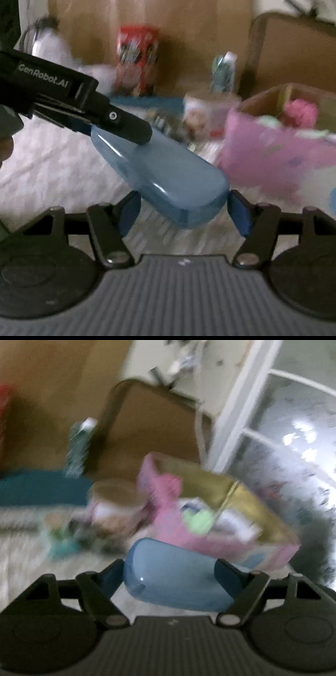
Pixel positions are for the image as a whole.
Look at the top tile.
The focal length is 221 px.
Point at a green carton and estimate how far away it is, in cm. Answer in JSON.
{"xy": [224, 71], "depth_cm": 50.0}
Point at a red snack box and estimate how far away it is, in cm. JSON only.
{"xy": [137, 59], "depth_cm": 51.6}
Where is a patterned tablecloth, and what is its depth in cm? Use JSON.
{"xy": [56, 171], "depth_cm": 22.4}
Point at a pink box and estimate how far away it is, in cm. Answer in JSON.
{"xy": [277, 147], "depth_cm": 18.5}
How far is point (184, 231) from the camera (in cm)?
16.4
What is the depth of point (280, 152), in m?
0.184
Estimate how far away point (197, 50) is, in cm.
56.6
